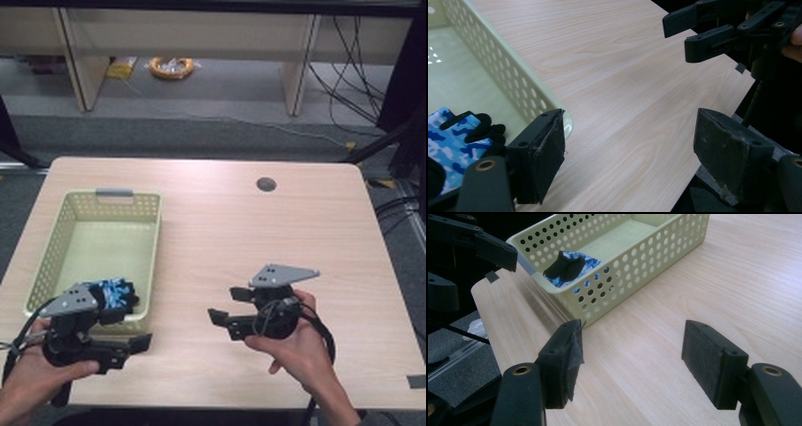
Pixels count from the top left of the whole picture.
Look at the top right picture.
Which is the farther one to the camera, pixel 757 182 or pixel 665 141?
pixel 665 141

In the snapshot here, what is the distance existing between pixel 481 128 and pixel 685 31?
20.16 inches

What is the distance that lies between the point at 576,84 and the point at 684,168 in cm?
19.1

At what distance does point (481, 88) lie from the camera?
9.17 inches

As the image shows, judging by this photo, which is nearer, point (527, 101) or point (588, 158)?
point (527, 101)

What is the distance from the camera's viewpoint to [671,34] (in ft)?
0.734

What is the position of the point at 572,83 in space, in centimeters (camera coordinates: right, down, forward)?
(-6.4, -3.4, 28.4)

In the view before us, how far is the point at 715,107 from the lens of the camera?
1.152ft

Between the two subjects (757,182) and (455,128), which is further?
(455,128)

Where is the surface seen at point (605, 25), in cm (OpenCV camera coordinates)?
(-2.0, -17.2, 41.1)

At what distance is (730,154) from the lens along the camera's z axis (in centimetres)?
7.2

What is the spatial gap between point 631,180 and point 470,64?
252 millimetres

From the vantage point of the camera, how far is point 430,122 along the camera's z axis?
6.71 inches

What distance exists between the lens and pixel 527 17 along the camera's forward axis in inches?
13.72

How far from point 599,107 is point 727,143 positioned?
210 millimetres

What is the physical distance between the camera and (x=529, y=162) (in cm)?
6.0

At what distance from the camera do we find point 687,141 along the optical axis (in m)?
0.282
